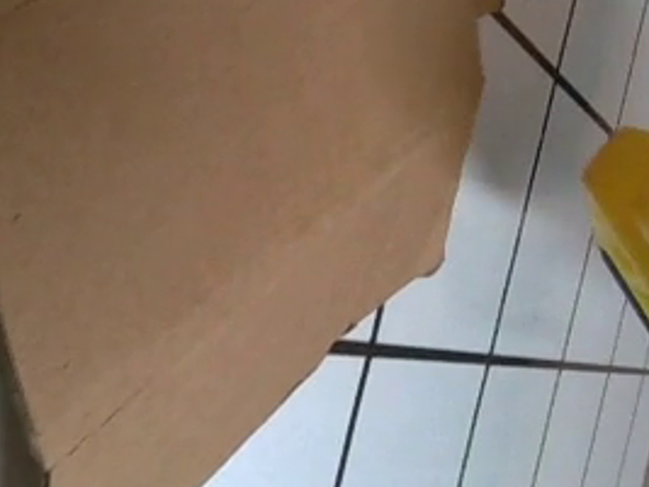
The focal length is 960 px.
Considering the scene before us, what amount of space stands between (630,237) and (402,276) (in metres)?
0.055

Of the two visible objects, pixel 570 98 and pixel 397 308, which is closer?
pixel 397 308

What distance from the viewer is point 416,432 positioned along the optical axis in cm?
29.8

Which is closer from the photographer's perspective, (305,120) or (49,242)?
(49,242)

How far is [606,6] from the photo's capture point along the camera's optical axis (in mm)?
383

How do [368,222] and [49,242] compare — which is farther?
[368,222]

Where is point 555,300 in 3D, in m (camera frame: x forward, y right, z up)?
(0.401, 0.089, -0.022)

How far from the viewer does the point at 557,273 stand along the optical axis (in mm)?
397

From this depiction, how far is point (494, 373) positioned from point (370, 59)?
0.607 ft

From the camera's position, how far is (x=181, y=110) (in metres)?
0.143

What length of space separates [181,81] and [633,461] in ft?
1.862

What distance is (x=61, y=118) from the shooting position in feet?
0.398

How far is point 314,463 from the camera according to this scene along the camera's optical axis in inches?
9.43

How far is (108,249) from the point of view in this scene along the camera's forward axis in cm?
13.2

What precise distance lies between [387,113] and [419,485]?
5.71 inches

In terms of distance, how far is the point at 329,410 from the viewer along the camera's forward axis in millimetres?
242

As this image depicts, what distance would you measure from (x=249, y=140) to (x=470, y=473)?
0.223 meters

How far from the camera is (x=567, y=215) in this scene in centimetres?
39.3

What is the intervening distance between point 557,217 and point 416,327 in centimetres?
12.2

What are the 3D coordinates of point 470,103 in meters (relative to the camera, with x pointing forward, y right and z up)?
(0.256, 0.037, 0.036)

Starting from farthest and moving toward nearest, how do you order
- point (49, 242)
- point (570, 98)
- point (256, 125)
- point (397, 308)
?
point (570, 98) > point (397, 308) > point (256, 125) > point (49, 242)

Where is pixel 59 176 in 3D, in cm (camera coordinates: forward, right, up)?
(12.2, -3.4, 0.9)

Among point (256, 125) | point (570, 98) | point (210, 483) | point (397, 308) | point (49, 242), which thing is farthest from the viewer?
point (570, 98)
